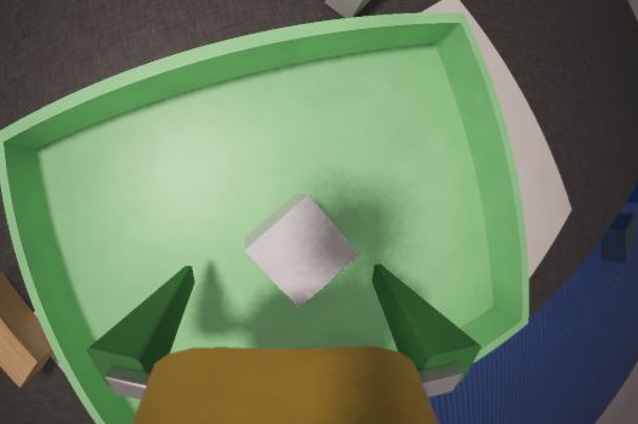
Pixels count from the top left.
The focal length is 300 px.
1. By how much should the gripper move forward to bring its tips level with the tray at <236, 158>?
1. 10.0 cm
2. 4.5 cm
2.
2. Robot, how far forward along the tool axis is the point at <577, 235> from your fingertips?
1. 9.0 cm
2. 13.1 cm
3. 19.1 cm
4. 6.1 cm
4.
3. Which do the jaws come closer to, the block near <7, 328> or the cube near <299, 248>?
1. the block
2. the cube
2.
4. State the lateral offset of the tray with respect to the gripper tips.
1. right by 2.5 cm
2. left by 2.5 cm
2.
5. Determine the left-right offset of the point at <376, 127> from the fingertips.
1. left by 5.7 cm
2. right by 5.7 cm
2.
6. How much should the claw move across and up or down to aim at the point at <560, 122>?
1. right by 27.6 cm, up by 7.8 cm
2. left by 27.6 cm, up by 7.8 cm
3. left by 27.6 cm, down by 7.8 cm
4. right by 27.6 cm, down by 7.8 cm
1.
